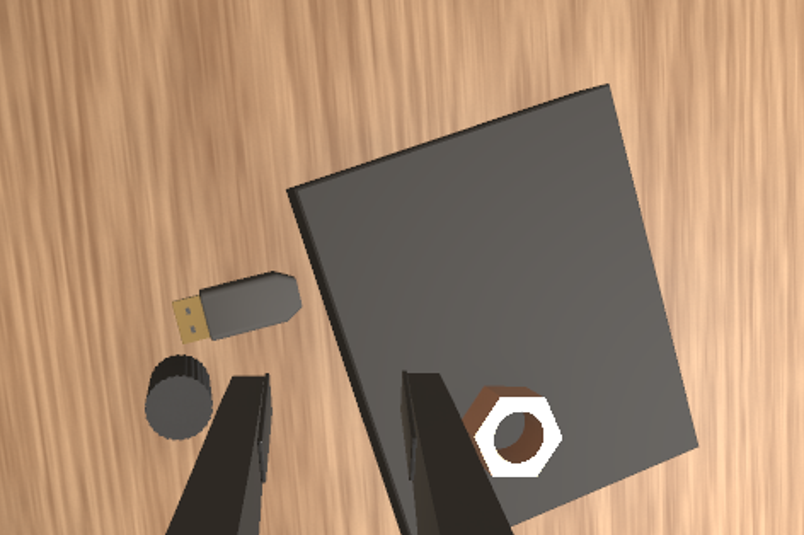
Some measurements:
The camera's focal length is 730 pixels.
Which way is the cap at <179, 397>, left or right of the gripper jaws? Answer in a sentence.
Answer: Relative to my fingers, the cap at <179, 397> is on my left.
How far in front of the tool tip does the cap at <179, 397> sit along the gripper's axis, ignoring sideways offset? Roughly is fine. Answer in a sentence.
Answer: The approach-axis offset between the TCP and the cap at <179, 397> is 5 cm.
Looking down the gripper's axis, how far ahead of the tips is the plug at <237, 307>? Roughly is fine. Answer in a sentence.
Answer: In the gripper's forward direction, the gap from the tips to the plug at <237, 307> measures 8 cm.
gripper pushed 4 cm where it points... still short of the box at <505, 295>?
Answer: yes
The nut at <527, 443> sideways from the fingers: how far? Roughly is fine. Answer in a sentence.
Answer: With respect to the gripper tips, the lateral displacement of the nut at <527, 443> is 6 cm to the right.
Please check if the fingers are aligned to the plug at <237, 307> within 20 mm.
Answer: no
